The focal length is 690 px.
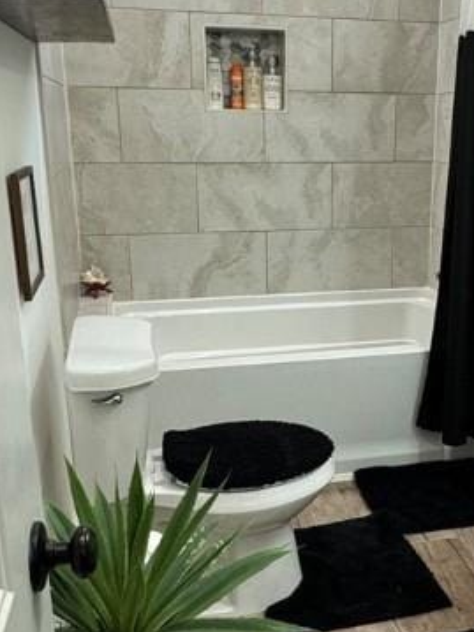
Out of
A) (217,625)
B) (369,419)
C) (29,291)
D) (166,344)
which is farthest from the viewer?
(166,344)

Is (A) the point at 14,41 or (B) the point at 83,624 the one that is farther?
(A) the point at 14,41

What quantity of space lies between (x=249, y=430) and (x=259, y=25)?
6.34ft

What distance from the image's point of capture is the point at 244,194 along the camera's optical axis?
10.6 feet

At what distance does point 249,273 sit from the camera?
3.33 m

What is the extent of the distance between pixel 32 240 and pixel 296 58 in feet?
6.14

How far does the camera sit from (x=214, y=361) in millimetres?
2682

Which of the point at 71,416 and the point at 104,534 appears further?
the point at 71,416

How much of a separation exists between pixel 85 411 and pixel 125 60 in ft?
5.99

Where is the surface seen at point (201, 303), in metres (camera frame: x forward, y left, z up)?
(3.31, 0.15, 0.06)

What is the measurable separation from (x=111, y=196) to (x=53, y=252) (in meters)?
0.99

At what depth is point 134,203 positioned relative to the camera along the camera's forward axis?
3.20 metres

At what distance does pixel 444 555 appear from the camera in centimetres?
221

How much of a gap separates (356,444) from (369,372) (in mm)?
315

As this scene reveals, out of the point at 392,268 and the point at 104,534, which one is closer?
the point at 104,534

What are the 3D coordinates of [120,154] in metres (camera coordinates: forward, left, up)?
(3.14, 0.49, 0.71)

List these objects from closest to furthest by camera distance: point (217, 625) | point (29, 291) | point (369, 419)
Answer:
point (217, 625) → point (29, 291) → point (369, 419)

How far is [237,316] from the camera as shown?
3.31 m

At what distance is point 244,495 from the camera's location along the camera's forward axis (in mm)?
1811

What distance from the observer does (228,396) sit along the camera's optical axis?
265 centimetres

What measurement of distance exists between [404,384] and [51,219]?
1.46 m

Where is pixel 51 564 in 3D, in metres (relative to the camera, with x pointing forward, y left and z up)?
(0.79, 0.20, -0.28)

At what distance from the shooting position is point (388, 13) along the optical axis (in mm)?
3127
